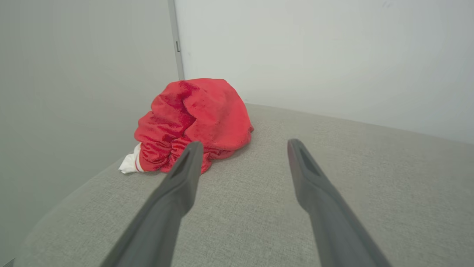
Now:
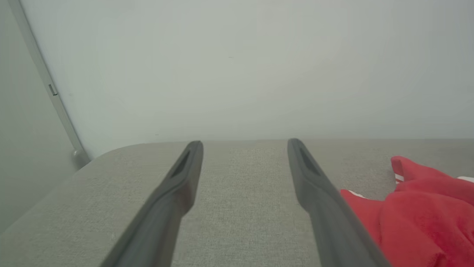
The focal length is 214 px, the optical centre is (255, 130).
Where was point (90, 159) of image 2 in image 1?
hidden
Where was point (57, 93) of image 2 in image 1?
[180, 50]
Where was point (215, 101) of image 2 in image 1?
[311, 79]
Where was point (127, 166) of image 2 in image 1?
hidden
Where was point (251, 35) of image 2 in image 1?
[364, 20]
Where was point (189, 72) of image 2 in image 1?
[295, 48]
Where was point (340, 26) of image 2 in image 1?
[462, 24]
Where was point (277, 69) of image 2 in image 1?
[381, 57]
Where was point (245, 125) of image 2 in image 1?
[332, 106]
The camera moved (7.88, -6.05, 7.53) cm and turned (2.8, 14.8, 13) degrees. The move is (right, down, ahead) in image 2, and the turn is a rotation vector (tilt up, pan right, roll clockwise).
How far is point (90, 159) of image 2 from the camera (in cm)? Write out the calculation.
Match in image 1: hidden, so can't triangulate
Depth ≈ 76.2 cm
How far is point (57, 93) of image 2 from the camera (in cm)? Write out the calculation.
Match in image 1: (180, 50)
Lens distortion: too large to triangulate
Depth ≈ 64.6 cm
